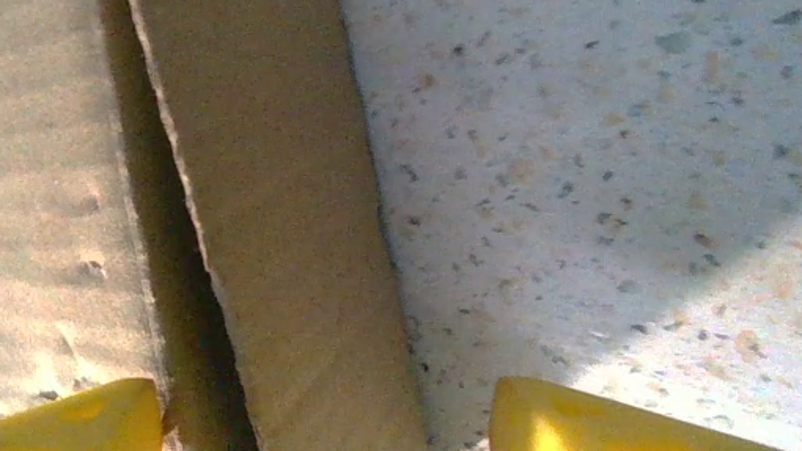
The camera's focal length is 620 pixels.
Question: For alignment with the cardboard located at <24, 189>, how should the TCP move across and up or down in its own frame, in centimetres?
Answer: left: 5.4 centimetres / up: 2.2 centimetres

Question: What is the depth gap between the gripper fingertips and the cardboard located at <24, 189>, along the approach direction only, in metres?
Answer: approx. 0.030 metres

